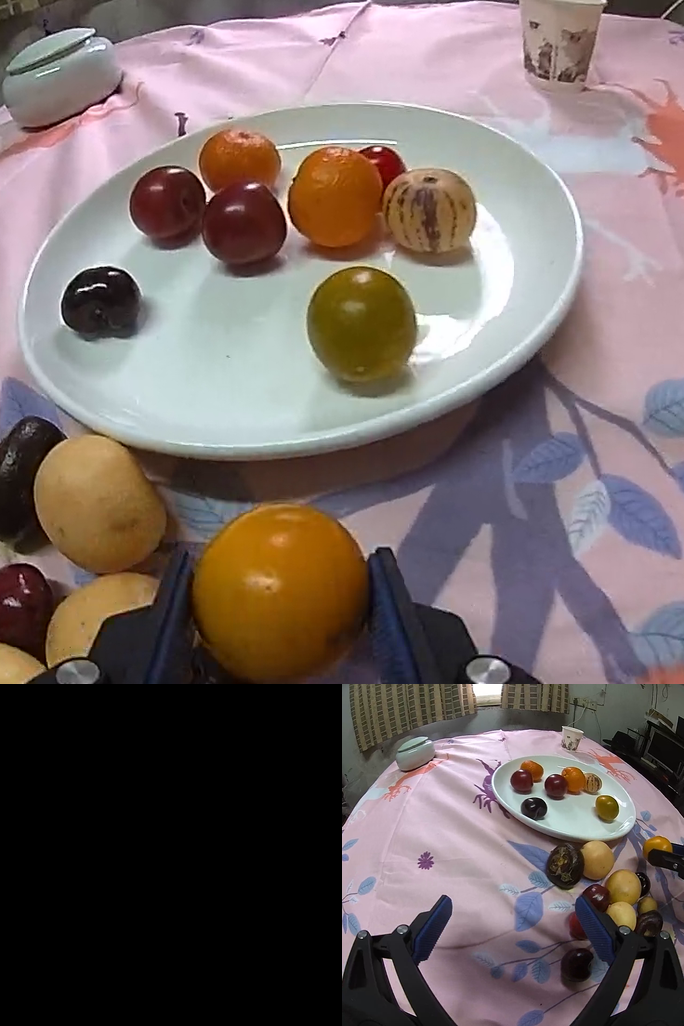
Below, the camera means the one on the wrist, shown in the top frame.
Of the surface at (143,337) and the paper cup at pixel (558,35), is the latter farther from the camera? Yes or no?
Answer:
Yes
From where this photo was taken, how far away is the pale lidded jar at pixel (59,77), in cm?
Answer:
50.2 centimetres
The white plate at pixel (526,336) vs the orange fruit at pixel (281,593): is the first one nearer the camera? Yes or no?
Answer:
No
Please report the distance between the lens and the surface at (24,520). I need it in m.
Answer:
0.163 metres
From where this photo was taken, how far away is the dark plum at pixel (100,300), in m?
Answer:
0.228 metres
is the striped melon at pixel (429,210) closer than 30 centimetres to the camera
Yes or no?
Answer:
Yes
